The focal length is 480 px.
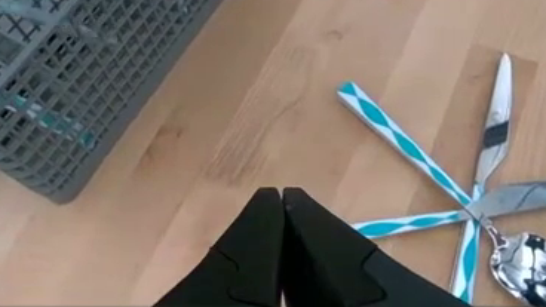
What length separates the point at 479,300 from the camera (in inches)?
11.87

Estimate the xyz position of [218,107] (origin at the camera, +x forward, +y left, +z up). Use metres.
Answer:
(0.369, 0.043, 0.036)

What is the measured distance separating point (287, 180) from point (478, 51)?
0.179 m

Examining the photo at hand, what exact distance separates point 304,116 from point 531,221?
0.164 m

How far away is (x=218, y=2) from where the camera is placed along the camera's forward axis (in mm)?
407

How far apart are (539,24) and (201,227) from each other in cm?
30.1

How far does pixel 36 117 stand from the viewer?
10.73 inches

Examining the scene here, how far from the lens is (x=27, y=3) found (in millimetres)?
322

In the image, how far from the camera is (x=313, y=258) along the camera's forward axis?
0.076 meters

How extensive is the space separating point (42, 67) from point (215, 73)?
0.151 metres

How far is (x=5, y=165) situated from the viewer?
0.276 meters

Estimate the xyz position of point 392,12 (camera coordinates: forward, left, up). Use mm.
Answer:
(395, -97, 116)

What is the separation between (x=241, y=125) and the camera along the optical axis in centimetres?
36.2

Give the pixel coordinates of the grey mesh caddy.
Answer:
(60, 24)

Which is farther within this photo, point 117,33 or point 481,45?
point 481,45

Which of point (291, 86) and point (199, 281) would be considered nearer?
point (199, 281)

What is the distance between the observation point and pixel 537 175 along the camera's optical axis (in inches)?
13.02

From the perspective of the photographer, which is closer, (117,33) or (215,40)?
(117,33)
